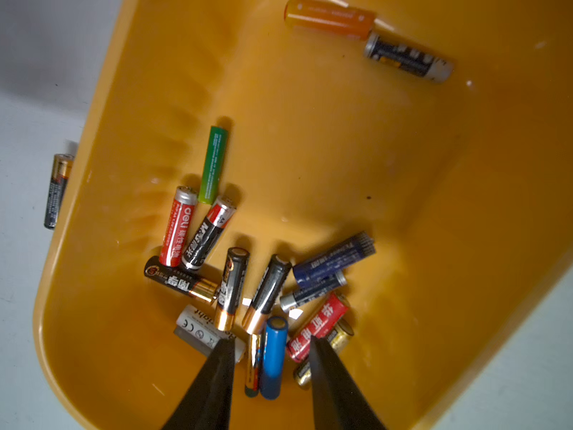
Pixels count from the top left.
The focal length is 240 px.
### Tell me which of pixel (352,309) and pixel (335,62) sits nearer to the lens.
pixel (335,62)

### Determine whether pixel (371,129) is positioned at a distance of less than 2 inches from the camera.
No.

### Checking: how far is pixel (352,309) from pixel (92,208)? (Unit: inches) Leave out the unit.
5.7

